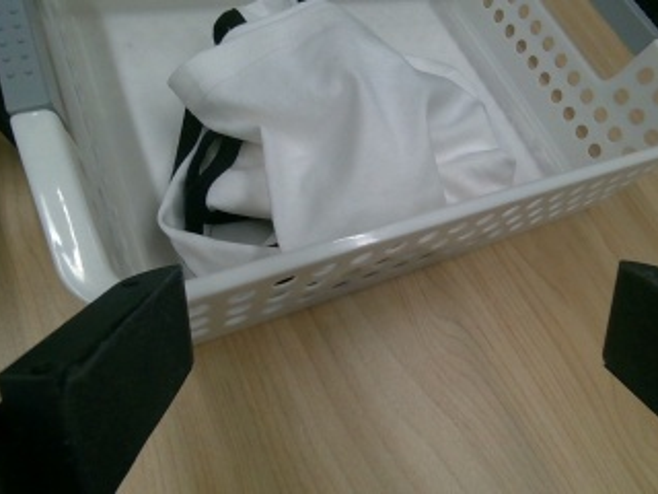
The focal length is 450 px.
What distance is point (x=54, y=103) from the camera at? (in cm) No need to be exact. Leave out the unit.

13

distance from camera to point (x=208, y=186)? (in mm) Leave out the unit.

193

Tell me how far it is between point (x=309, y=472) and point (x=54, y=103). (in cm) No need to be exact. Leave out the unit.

16

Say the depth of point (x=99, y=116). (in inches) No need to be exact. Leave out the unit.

9

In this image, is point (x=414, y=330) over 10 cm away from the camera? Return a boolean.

true

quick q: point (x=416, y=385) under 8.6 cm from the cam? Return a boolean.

false

